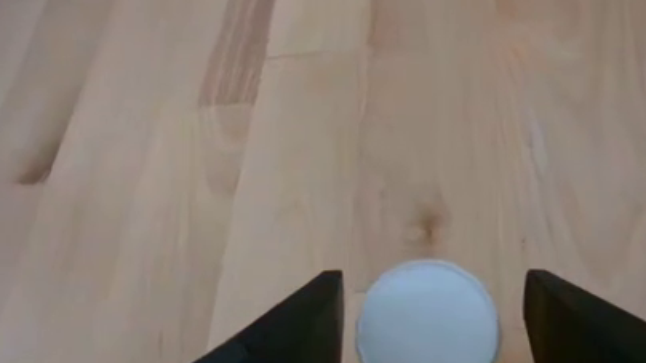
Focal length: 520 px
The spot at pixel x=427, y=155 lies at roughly 0.17 m from the camera.
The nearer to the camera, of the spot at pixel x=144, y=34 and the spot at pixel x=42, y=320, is the spot at pixel x=42, y=320.
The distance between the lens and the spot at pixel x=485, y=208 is 0.15 m.
